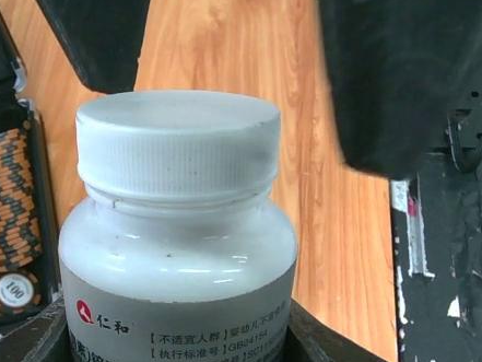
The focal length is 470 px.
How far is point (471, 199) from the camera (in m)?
0.356
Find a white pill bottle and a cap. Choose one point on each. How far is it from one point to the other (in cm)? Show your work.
White pill bottle: at (180, 244), depth ≈ 8.0 cm
Cap: at (177, 146), depth ≈ 7.3 cm
Gap in the image plane ≈ 1.5 cm
Depth gap = 8.0 − 7.3 = 0.7 cm
Total distance = √(gap in the image plane² + depth gap²) = √(1.5² + 0.7²) = 1.7 cm
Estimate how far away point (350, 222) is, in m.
0.366
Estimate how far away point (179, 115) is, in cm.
8.2
